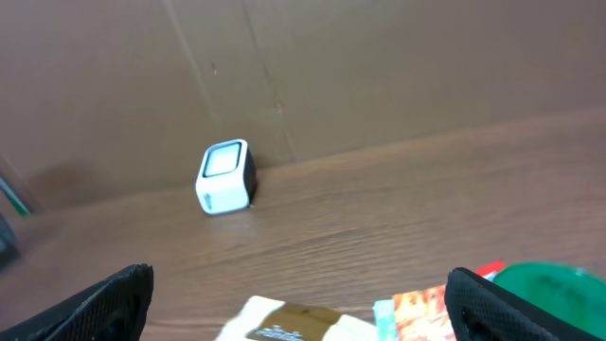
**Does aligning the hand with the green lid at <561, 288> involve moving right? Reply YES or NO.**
YES

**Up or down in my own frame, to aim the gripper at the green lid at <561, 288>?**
down

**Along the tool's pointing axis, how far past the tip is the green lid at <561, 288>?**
5.9 cm

